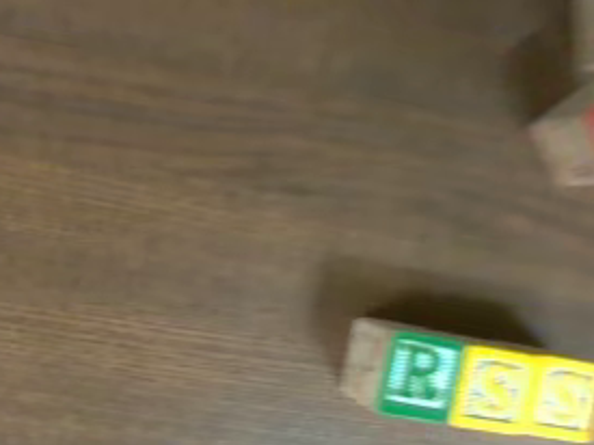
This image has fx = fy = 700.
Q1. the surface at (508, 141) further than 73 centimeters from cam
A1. no

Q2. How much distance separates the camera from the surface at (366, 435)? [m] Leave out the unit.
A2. 0.276

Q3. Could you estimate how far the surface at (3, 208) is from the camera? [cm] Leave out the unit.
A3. 23.2

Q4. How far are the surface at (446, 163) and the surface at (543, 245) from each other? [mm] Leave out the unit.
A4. 55

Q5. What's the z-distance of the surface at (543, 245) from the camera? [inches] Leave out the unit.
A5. 11.8

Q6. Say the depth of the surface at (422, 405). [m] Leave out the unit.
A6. 0.249

